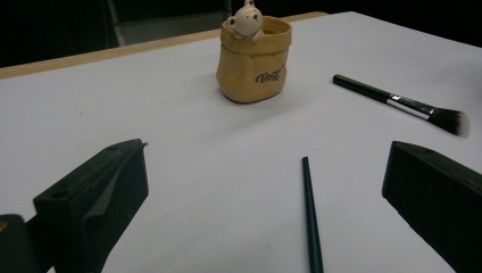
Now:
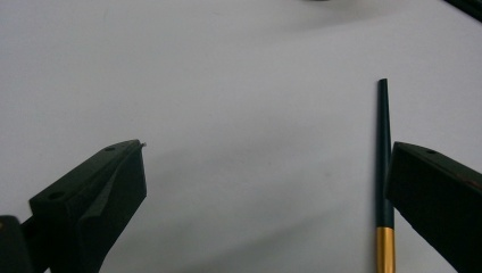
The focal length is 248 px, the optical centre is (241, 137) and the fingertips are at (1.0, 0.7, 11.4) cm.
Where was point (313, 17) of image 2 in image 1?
[246, 118]
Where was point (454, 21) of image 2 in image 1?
[355, 102]
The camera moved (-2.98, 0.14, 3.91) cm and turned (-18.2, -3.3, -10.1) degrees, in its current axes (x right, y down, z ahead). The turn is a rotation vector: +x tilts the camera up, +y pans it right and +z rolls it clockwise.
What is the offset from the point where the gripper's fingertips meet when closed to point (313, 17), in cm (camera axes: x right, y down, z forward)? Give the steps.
In image 1: (246, 118)
Lens distortion: small
Without the rotation = (246, 118) rotated by (18.2, 3.3, 10.1) degrees = (272, 37)
Disparity in x = 272 − 313 = -41 px
Pixels from centre = 272 − 241 = 31 px
Depth = (focal length × move right − pixels from centre × move ahead) ÷ disparity = (248 × (-2.98) − 31 × 3.91) ÷ (-41) = (-739.04 − 121.21) ÷ (-41) = -860.25 ÷ (-41) = 21.0 cm
Right of the camera = (x − centre x) × depth ÷ focal length = (313 − 241) × 21.0 ÷ 248 = 6.1 cm
Down from the camera = (y − centre y) × depth ÷ focal length = (17 − 137) × 21.0 ÷ 248 = -10.2 cm
From the fingertips = (right, down, depth) − fingertips = (6.1, -10.2, 21.0) − (1.0, 0.7, 11.4) = (5.1, -10.9, 9.6) cm
Between the fingers? no
